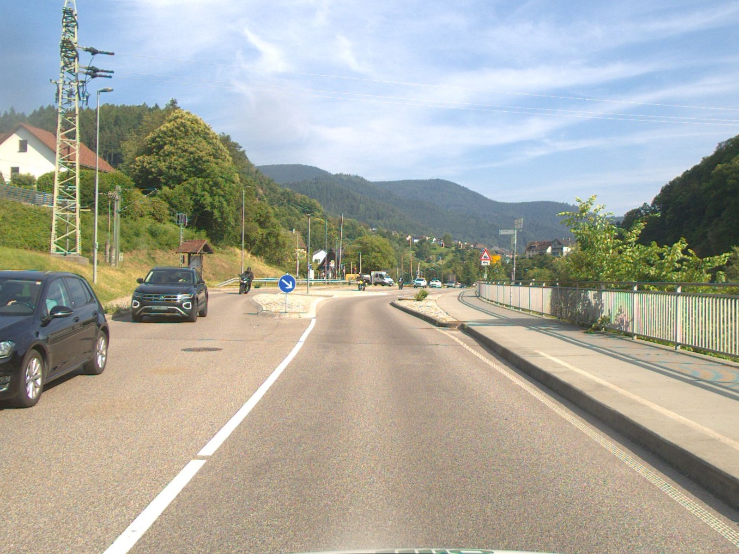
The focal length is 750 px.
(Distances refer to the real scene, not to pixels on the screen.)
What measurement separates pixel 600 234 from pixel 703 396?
12.8 m

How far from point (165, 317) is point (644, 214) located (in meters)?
14.6

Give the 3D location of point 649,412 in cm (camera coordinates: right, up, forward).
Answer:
(279, -129, 736)

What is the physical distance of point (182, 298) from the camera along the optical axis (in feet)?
71.8

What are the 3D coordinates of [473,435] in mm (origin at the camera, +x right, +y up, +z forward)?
(999, -1453, 7158)

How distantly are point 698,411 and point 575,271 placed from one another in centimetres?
1365

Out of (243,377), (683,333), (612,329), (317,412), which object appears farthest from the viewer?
(612,329)

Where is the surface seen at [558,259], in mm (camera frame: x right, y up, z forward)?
(5724, 514, 22368)

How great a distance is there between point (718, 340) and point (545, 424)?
585cm

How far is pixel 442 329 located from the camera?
2137 centimetres

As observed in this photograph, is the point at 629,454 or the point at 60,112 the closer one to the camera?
the point at 629,454

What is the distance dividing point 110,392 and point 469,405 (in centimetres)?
446

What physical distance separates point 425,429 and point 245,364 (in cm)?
559

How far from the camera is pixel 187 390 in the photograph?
9.54 meters

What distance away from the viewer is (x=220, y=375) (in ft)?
36.1

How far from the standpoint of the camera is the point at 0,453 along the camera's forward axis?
6233 mm

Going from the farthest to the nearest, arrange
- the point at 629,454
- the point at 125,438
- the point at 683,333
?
the point at 683,333 → the point at 125,438 → the point at 629,454

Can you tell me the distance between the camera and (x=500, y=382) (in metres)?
10.7

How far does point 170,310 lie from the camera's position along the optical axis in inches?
861

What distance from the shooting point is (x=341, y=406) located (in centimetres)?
857

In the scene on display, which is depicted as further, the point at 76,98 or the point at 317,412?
the point at 76,98

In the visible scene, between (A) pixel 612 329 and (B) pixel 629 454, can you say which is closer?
(B) pixel 629 454

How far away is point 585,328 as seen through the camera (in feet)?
61.5
